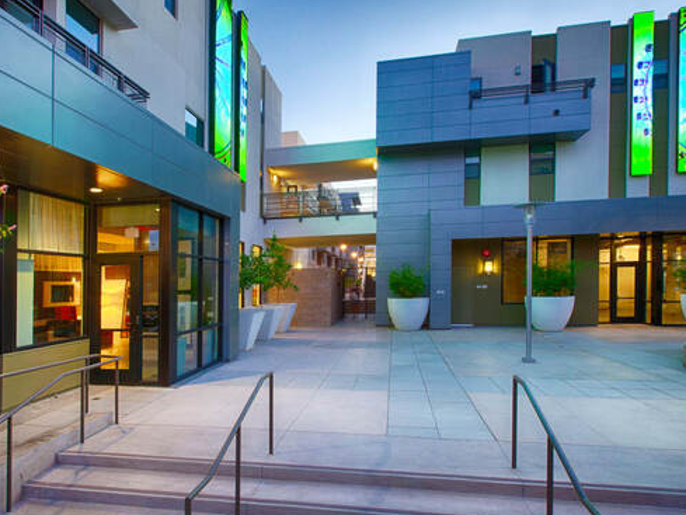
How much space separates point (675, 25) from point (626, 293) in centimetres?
1028

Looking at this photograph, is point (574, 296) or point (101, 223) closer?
point (101, 223)

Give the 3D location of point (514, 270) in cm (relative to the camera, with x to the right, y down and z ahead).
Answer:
(673, 51, 1740)

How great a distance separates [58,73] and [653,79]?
20.2m

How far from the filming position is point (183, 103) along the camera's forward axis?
11.3 m

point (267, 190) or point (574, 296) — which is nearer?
point (574, 296)

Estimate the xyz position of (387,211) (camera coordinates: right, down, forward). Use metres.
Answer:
(1.83, -1.96, 18.10)

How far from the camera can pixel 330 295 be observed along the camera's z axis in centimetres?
1810

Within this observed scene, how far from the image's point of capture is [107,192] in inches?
272

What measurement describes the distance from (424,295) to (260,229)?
8.26m

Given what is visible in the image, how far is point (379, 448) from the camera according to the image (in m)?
4.76

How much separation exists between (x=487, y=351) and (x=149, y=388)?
8.44 metres

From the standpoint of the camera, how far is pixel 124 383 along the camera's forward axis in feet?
24.4

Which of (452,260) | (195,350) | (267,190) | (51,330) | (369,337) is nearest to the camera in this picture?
(51,330)

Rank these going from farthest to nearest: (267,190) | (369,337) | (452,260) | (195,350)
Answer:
(267,190) → (452,260) → (369,337) → (195,350)

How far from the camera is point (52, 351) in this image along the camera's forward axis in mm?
6432

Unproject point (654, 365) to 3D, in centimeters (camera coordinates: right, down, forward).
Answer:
(655, 230, 951)

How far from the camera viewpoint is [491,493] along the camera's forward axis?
405 cm

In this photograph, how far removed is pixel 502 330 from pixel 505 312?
1423mm

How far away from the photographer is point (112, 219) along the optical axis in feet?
24.9

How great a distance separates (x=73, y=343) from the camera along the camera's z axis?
692cm

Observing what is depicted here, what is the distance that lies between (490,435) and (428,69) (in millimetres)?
15295

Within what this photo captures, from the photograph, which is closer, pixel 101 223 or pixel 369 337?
pixel 101 223
